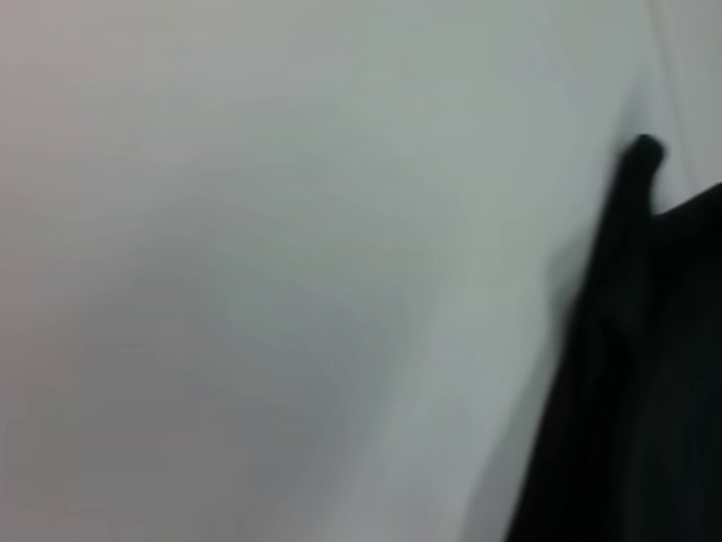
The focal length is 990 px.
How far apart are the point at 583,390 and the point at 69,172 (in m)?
0.18

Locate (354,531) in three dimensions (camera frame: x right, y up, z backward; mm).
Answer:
(-1, -44, -169)

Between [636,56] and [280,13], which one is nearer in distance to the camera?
[280,13]

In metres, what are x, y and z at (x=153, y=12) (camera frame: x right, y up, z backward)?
(-0.027, 0.034, -0.132)

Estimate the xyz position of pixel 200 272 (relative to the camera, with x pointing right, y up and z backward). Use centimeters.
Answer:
(-2.2, 0.0, -13.7)

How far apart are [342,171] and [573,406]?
11.8 cm

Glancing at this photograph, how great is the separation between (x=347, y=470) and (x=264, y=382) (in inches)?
1.13

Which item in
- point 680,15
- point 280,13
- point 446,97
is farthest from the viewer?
point 680,15

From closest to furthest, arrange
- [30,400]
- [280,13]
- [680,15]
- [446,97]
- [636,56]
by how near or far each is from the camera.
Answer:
[30,400], [280,13], [446,97], [636,56], [680,15]

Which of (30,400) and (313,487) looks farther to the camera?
(313,487)

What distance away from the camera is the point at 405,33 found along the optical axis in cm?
19.6

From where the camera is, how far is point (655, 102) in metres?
0.37

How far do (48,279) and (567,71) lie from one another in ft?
0.66

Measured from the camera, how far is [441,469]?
199mm

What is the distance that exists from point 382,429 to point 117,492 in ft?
0.22

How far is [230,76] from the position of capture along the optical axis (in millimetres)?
145

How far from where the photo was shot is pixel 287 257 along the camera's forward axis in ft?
0.51

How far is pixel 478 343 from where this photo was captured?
21.8 centimetres

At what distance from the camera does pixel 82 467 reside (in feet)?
0.38

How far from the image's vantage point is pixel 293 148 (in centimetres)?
15.9

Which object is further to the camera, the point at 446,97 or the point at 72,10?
the point at 446,97

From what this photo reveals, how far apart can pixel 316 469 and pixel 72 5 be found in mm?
79

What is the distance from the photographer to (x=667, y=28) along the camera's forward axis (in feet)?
1.27
